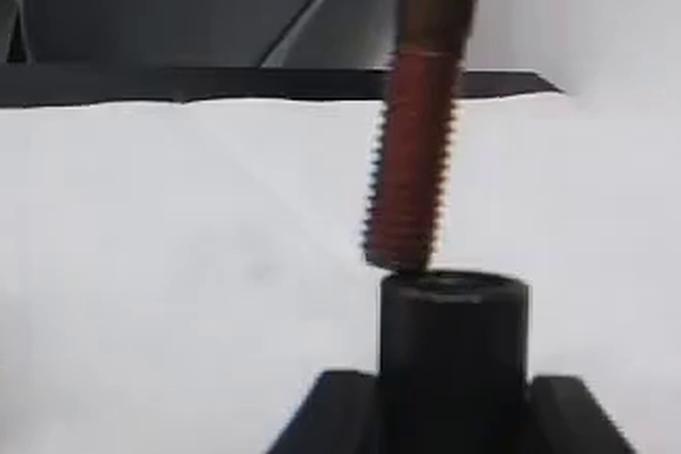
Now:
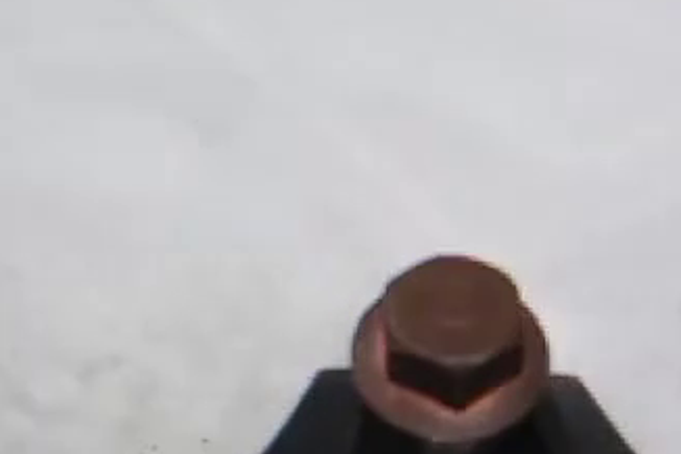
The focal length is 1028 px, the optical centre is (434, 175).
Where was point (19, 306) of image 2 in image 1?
[77, 436]
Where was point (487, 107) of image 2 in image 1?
[528, 253]
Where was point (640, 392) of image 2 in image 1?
out of view
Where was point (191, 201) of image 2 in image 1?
[241, 339]
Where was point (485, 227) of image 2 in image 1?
hidden
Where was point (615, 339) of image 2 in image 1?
out of view
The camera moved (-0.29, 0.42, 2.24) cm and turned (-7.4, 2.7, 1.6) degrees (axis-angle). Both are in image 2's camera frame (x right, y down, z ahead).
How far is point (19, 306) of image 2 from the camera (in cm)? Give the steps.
Same point in image 1: (77, 436)
Lens distortion: small
Corrected for the turn = (77, 436) rotated by (7.4, -2.7, -1.6) degrees = (37, 312)
Shift in x = 37 - 19 = 18 px
Pixels from centre = 37 - 434 = -397 px
Depth = (focal length * move right - pixels from centre * move ahead) / shift = (1028 * (-0.29) - (-397) * 2.24) / 18 = (-298.12 - (-889.28)) / 18 = 591.16 / 18 = 32.8 cm
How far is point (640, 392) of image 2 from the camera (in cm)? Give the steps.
Same point in image 1: out of view, so can't triangulate
Depth by eye ≈ 38.9 cm
